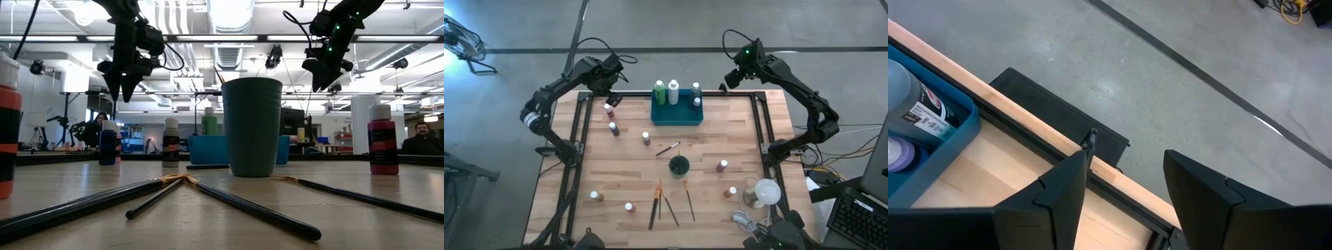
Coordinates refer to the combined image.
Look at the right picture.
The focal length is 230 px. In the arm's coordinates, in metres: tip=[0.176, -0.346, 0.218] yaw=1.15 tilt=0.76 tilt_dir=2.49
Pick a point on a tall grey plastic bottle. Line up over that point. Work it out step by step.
Tall grey plastic bottle: pixel (913, 100)
Where the gripper would land: (1082, 194)
Error right in the picture ≈ -0.154 m
Error up in the picture ≈ 0.060 m
Picture right, in the arm's axes = (cos(yaw), sin(yaw)) = (cos(1.15), sin(1.15)) = (0.408, 0.913)
Picture up, in the arm's axes = (-sin(yaw), cos(yaw)) = (-0.913, 0.408)
Move = error right × picture right + error up × picture up = -0.154 × (0.408, 0.913) + 0.060 × (-0.913, 0.408) = (-0.118, -0.116) m
New position = tip + move = (0.176, -0.346) + (-0.118, -0.116) = (0.058, -0.462) m
Length of the move = √((-0.118)² + (-0.116)²) = 0.165 m
Lined up before the move (within 0.02 m)? 0.165 ≥ 0.02, so no
